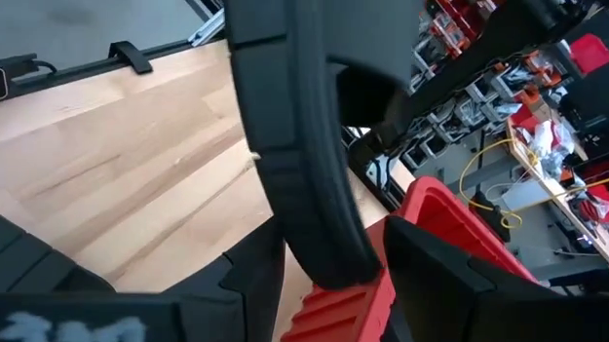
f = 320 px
<question>Give me the range from the camera to point (549, 234). No need to be exact.</question>
<answer>383 cm</answer>
<question>In terms of distance from the camera, by what margin does point (438, 96) exceed point (266, 16)? No need to be exact.</question>
<answer>42 cm</answer>
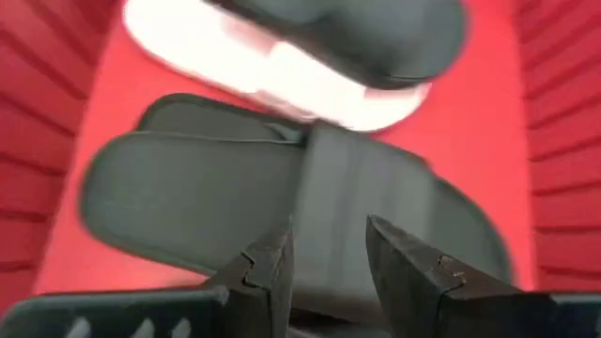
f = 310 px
<question>Give me the range from the camera to point (425, 255). No need to be exact.</question>
<answer>7 cm</answer>
<question>In terms of distance from the camera, by what margin does point (96, 137) exceed point (407, 42)? No need to be exact.</question>
<answer>3 cm</answer>
